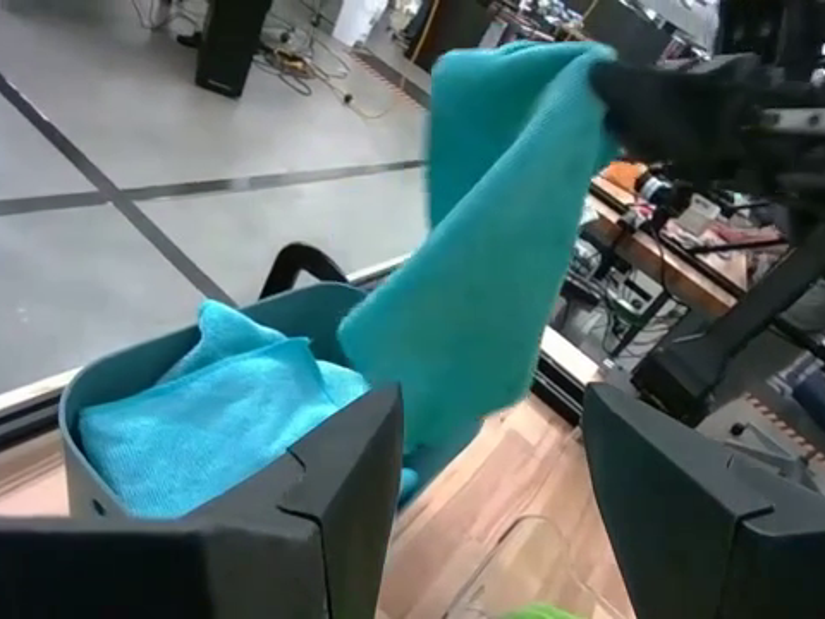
To center the gripper's aim on the turquoise towel seen at (x=488, y=191), which vertical direction in the camera picture? Format: JSON
Answer: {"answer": "up"}
What forward advance puts the fingertips level with the turquoise towel seen at (x=488, y=191) (centimeters)? Format: JSON
Answer: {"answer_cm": 17.5}
Sideways and up-down adjustment to point the claw at the cloth seen at (x=188, y=437) (centimeters)? Format: JSON Positive means right and up.
Answer: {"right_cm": -17.2, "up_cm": -13.3}
What is the projected distance from the fingertips to the cloth seen at (x=188, y=437) along the approach direction (centimeters)? Format: JSON
Answer: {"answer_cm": 19.8}
